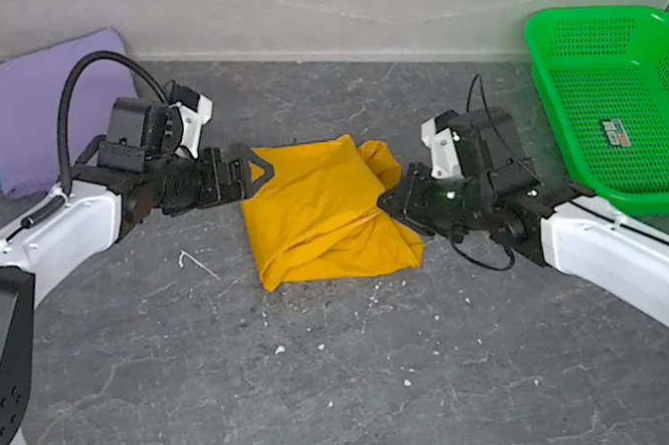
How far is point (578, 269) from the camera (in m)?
0.62
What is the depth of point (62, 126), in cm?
71.4
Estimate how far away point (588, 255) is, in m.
0.61
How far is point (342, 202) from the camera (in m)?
1.01
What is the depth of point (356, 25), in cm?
121.3
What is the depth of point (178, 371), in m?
0.90
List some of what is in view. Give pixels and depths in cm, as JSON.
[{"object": "green plastic basket", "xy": [643, 128], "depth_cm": 114.1}]
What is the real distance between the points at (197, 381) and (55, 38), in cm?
63.1
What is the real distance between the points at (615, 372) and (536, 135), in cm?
37.7
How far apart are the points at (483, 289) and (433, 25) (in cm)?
46.0
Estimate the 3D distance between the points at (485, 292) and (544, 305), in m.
0.08
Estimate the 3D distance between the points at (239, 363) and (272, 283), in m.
0.11
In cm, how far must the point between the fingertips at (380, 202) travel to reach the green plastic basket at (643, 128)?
51.2
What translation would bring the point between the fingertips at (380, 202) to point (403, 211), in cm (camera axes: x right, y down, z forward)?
0.9, -0.2, -11.1
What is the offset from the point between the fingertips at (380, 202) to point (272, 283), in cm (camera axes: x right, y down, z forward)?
-13.5, 11.0, 3.5
